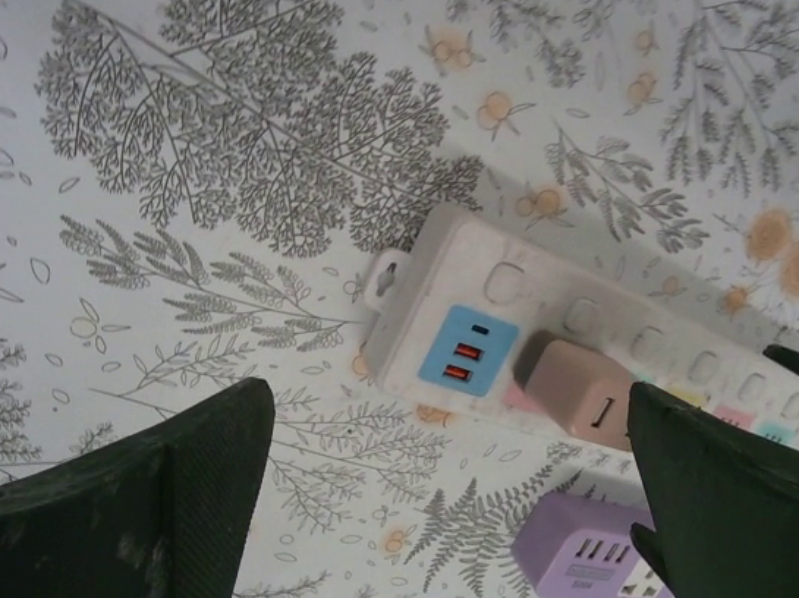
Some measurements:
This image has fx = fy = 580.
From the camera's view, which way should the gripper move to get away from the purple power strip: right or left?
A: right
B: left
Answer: B
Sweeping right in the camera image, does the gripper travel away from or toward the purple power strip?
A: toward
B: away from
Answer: A
